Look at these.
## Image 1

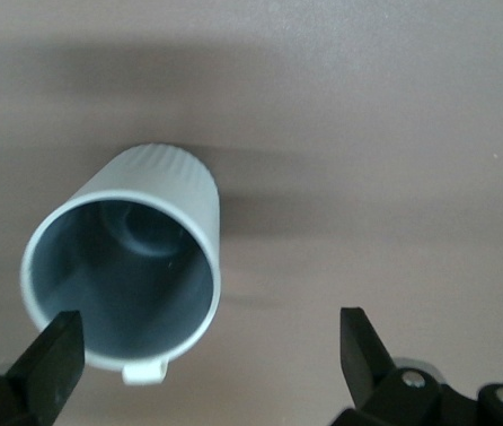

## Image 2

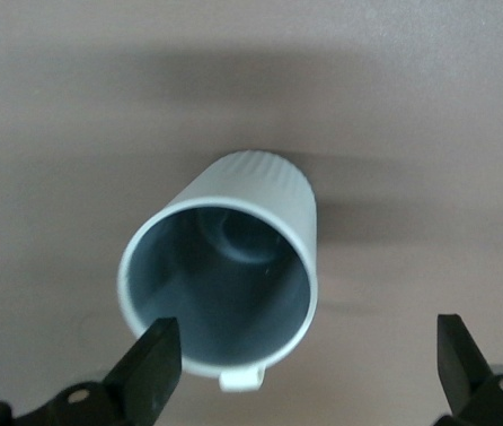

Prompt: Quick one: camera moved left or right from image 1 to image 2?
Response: Left

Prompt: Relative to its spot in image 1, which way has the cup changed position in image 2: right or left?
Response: Right

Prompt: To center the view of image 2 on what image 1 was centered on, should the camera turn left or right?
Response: Right

